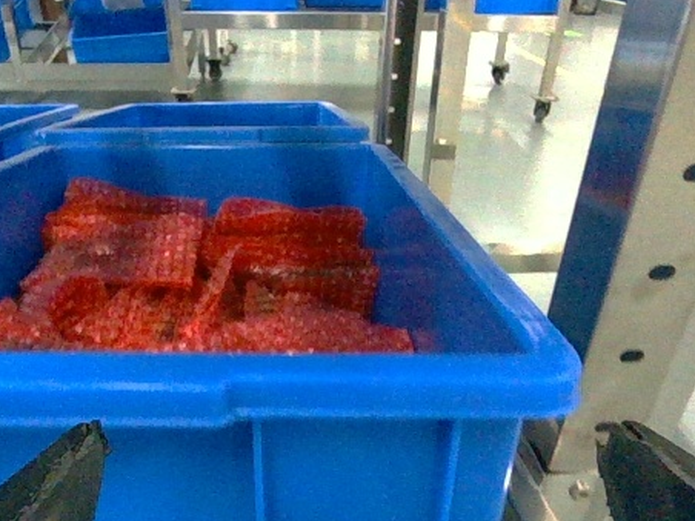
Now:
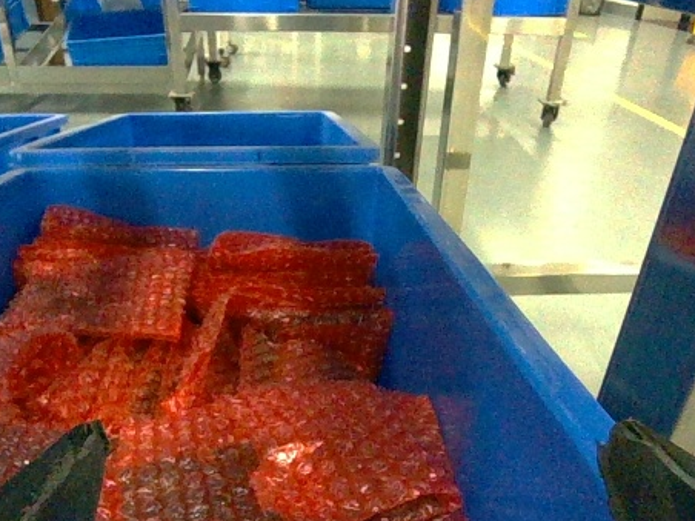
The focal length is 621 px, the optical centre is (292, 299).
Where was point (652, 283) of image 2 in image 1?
[578, 222]
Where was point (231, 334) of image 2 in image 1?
[236, 287]
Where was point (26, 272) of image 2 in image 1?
[53, 235]
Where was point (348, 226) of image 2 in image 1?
[340, 198]
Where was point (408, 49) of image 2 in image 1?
[397, 42]
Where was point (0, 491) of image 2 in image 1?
on the gripper
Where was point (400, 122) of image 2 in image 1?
[391, 110]
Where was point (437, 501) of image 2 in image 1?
hidden
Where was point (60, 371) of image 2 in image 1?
[90, 309]
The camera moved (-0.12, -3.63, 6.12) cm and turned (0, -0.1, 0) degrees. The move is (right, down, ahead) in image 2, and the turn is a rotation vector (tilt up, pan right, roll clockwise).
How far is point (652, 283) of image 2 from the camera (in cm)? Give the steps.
Same point in image 1: (578, 222)
Lens distortion: small
Corrected for the turn = (578, 222) rotated by (0, 0.1, 0) degrees = (579, 222)
Parallax in x = 579 − 652 = -73 px
Pixels from centre = 579 − 292 = 287 px
Depth = (focal length × move right − pixels from centre × move ahead) ÷ parallax = (621 × (-0.12) − 287 × 6.12) ÷ (-73) = (-74.52 − 1756.44) ÷ (-73) = -1830.96 ÷ (-73) = 25.1 cm
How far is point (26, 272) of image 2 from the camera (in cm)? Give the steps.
Same point in image 1: (53, 235)
Lens distortion: small
Corrected for the turn = (53, 235) rotated by (0, 0.1, 0) degrees = (54, 235)
Parallax in y = 235 − 272 = -37 px
Pixels from centre = 235 − 299 = -64 px
Depth = (focal length × move down − pixels from centre × move ahead) ÷ parallax = (621 × (-3.63) − (-64) × 6.12) ÷ (-37) = (-2254.23 − (-391.68)) ÷ (-37) = -1862.55 ÷ (-37) = 50.3 cm
